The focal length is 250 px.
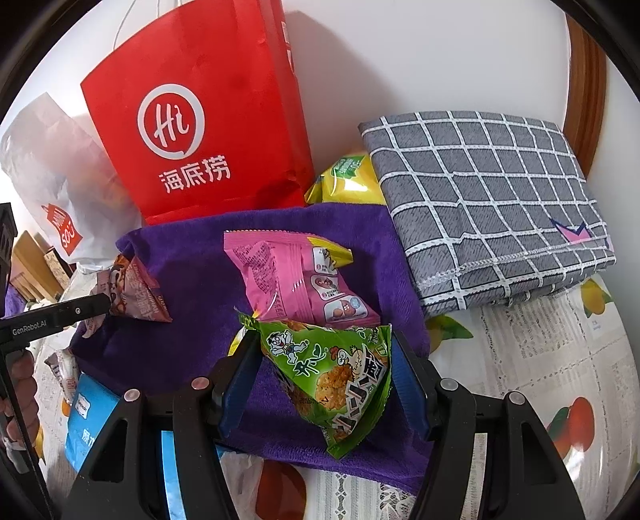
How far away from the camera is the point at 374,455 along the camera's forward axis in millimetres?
95

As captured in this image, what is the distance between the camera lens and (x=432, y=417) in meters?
0.061

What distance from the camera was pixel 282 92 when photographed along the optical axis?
0.170 meters

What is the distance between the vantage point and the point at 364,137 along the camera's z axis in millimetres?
245

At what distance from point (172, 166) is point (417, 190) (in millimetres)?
248

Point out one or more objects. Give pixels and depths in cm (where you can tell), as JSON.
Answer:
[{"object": "green triangular snack packet", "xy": [340, 380], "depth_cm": 9.2}, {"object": "folded grey checked cloth", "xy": [488, 200], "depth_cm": 20.1}, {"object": "brown packet", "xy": [136, 292], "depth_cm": 18.5}, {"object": "yellow packet", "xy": [348, 180], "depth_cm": 24.2}, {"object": "blue box", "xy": [88, 416]}]

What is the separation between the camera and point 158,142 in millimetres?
183

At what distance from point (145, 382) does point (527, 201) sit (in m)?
0.430

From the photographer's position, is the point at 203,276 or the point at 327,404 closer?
the point at 327,404

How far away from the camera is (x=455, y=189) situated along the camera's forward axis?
206 millimetres

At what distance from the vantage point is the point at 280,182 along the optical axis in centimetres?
23.1

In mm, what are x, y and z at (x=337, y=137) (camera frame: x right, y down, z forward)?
(17, -181, 296)

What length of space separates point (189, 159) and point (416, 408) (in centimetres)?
26.8

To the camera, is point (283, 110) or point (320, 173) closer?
point (283, 110)

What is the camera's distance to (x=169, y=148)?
191 millimetres

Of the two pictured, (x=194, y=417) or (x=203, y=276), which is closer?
(x=194, y=417)

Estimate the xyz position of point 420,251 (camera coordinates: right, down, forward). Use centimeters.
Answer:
(7.3, -1.6, 17.8)

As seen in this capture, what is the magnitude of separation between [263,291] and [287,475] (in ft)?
0.425
